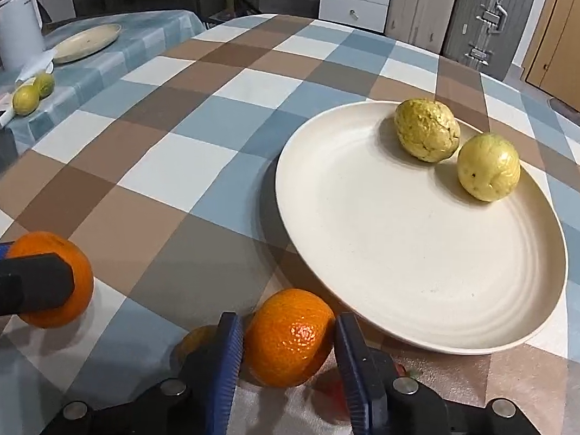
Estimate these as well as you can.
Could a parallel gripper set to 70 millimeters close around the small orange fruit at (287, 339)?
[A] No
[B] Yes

B

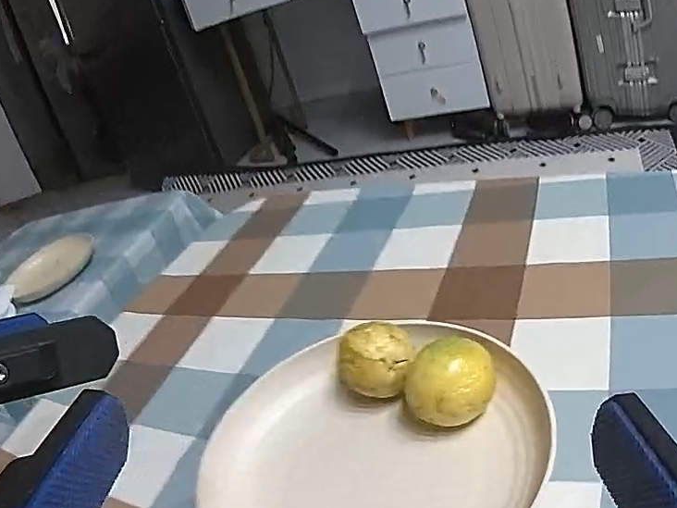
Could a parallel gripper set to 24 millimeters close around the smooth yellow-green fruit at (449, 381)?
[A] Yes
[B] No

B

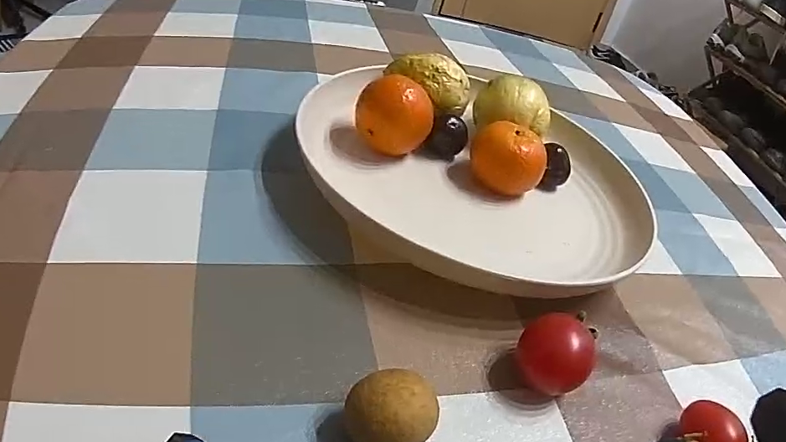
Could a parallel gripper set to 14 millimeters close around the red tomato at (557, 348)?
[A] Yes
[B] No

B

